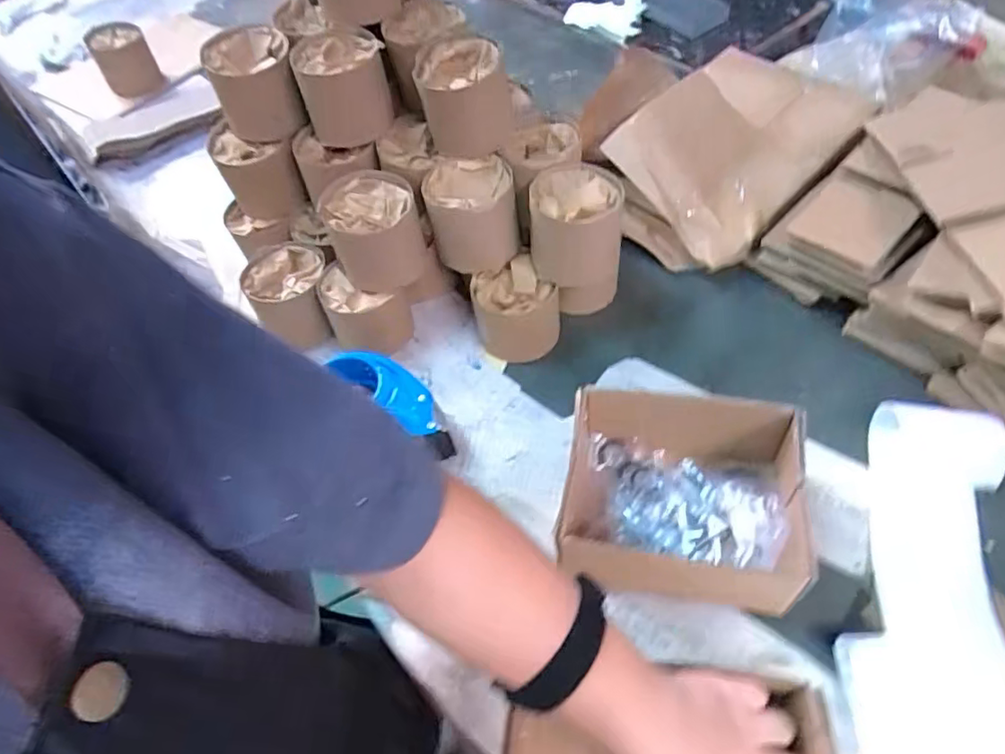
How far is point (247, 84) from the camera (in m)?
0.625
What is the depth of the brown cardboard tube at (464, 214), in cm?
63.2
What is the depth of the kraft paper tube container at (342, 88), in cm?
65.4
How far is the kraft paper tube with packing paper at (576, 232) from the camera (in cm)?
61.4
